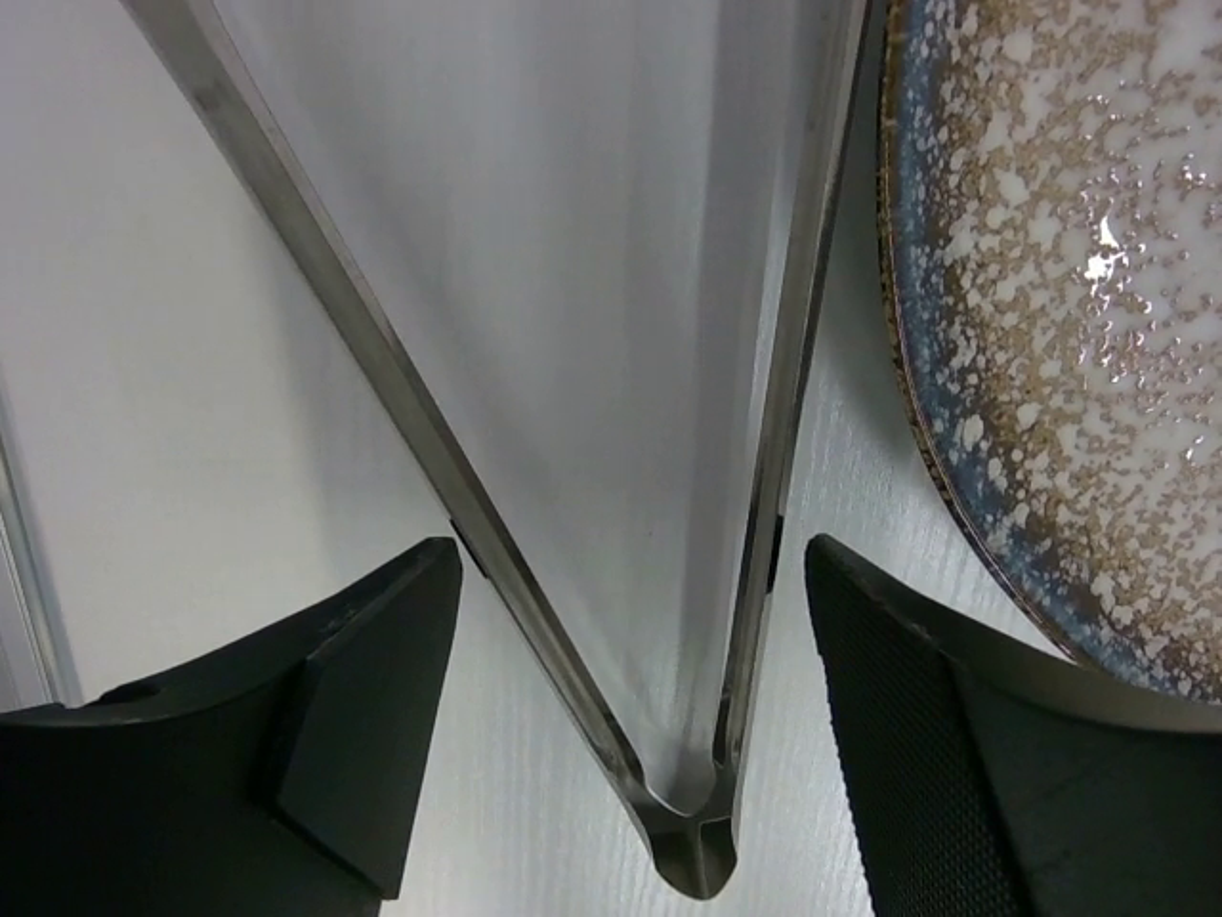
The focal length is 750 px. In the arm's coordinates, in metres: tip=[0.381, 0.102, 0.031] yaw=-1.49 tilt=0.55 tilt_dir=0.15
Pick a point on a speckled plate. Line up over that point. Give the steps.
Speckled plate: at (1058, 319)
Where the gripper would land: (628, 529)
Offset right in the picture ~ 0.078 m
Offset up in the picture ~ 0.046 m
Picture right, in the arm's axes = (cos(yaw), sin(yaw)) = (cos(-1.49), sin(-1.49)) = (0.081, -0.997)
Picture up, in the arm's axes = (-sin(yaw), cos(yaw)) = (0.997, 0.081)
Move = offset right * picture right + offset up * picture up = 0.078 * (0.081, -0.997) + 0.046 * (0.997, 0.081) = (0.052, -0.074) m
New position = tip + move = (0.381, 0.102) + (0.052, -0.074) = (0.433, 0.028) m
Length of the move = sqrt(0.052**2 + (-0.074)**2) = 0.090 m
Lined up already (within 0.02 m)? 0.090 >= 0.02, so no
